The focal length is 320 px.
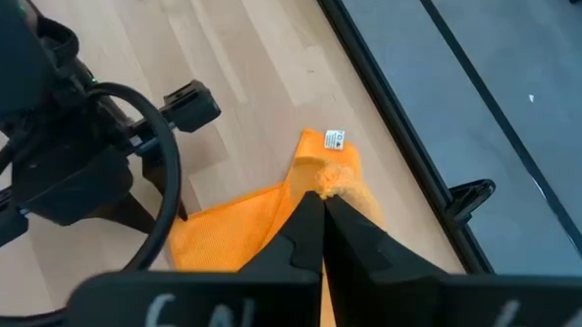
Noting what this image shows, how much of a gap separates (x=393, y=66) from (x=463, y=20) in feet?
1.918

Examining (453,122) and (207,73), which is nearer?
(207,73)

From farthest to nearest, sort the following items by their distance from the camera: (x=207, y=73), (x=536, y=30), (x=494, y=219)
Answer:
(x=536, y=30), (x=494, y=219), (x=207, y=73)

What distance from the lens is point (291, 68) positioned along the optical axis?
37.5 cm

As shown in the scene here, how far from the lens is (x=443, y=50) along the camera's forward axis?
1594mm

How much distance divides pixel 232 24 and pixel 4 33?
0.912 ft

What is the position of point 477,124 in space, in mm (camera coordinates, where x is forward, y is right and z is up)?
(1516, 898, 189)

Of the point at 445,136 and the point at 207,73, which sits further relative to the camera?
the point at 445,136

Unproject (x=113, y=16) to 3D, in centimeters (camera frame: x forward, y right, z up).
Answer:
(34.0, -19.4, 16.0)

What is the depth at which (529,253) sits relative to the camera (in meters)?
1.396

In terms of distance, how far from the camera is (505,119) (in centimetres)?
156.4

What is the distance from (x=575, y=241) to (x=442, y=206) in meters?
1.631

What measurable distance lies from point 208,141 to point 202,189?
0.050 m

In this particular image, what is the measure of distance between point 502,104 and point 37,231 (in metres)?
1.877

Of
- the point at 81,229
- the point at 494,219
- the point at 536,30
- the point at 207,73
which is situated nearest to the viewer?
the point at 81,229

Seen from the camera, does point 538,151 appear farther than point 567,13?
No

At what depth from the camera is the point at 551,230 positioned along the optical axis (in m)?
1.460

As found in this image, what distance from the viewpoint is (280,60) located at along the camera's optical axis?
14.74 inches

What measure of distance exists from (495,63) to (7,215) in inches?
78.92

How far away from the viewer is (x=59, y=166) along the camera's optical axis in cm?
16.8

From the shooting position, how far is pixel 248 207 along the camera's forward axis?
31.4cm

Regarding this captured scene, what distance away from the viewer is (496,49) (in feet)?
5.532

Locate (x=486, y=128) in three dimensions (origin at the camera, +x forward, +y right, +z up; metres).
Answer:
(1.522, 0.945, 0.171)
